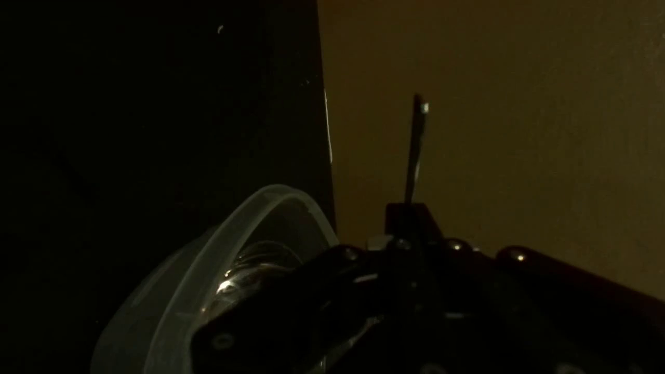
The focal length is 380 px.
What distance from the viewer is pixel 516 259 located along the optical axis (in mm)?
118

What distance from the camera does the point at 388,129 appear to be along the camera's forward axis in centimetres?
47.9

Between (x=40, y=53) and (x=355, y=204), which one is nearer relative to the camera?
(x=40, y=53)

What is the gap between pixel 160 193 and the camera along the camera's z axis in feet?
0.796

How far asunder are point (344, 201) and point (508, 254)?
1.224 ft

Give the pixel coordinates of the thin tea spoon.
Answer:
[414, 156]

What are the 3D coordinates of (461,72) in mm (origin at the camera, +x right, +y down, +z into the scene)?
(150, -138, 453)

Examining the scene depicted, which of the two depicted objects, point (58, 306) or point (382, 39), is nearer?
point (58, 306)

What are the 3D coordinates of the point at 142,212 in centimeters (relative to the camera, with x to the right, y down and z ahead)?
(-11.6, 1.4, 22.8)

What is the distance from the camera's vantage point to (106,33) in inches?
8.85

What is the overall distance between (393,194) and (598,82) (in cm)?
24.6

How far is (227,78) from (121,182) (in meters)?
0.143

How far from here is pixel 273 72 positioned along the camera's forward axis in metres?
0.399

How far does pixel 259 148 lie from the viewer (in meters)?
0.354

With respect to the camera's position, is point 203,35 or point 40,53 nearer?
point 40,53

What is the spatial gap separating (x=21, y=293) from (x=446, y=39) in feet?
1.516

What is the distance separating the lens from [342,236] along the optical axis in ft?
1.602

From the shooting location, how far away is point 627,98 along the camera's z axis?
391 millimetres
